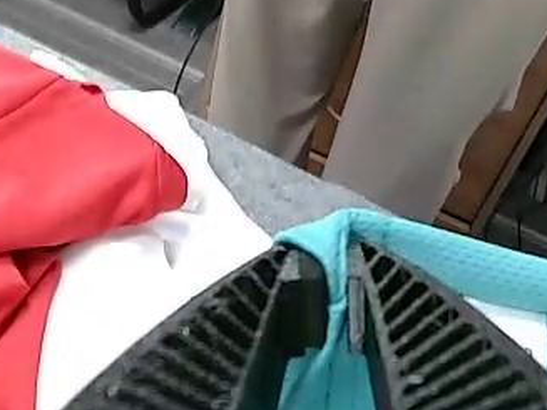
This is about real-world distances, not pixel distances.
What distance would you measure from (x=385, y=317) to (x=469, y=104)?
578 mm

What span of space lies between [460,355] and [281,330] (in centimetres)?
3.3

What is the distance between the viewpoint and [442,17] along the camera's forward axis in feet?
1.960

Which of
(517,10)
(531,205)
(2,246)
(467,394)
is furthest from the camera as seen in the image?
(531,205)

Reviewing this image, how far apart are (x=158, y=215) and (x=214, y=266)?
0.147 feet

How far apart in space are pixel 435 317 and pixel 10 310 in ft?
1.002

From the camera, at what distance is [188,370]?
0.330 feet

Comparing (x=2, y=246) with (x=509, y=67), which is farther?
(x=509, y=67)

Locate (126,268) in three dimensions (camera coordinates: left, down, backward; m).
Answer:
(0.074, 0.032, -0.405)

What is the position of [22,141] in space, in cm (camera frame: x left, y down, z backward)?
(13.1, -3.4, -41.6)

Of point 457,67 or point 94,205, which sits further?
point 457,67

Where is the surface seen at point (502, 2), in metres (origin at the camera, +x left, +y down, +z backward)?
(-0.181, -0.160, -0.578)

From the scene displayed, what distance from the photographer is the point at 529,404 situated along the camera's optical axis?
0.090 meters

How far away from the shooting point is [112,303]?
0.389 metres

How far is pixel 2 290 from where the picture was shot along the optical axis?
14.67 inches

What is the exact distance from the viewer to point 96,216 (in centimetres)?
40.1

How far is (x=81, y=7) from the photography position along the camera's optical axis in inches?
70.58

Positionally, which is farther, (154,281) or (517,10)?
(517,10)

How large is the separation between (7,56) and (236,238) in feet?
0.553

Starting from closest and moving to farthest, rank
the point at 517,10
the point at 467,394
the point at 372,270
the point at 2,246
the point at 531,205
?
the point at 467,394
the point at 372,270
the point at 2,246
the point at 517,10
the point at 531,205

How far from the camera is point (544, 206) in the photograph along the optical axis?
1469 mm

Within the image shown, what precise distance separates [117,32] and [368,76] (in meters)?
1.189

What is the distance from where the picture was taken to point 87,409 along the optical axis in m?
0.095
